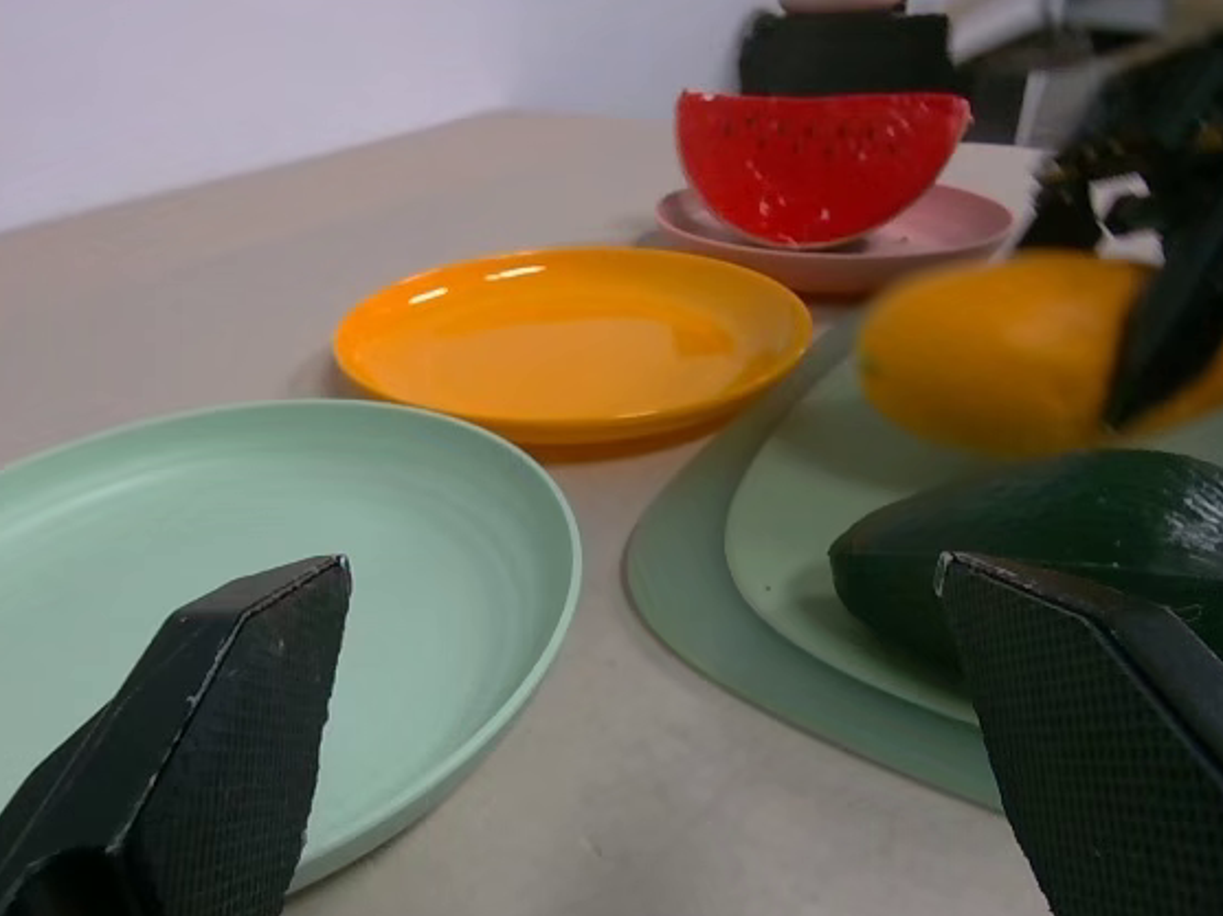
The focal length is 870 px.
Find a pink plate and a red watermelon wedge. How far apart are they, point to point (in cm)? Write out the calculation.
Pink plate: at (949, 225), depth ≈ 48.0 cm
Red watermelon wedge: at (798, 174), depth ≈ 46.3 cm
Offset in the image plane ≈ 9.2 cm
Depth offset = 48.0 - 46.3 = 1.7 cm
Straight-line distance = √(offset in the image plane² + depth offset²) = √(9.2² + 1.7²) = 9.4 cm
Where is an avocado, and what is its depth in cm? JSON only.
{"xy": [1169, 528], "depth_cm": 16.3}
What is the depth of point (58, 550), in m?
0.254
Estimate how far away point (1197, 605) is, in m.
0.159
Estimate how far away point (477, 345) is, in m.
0.375
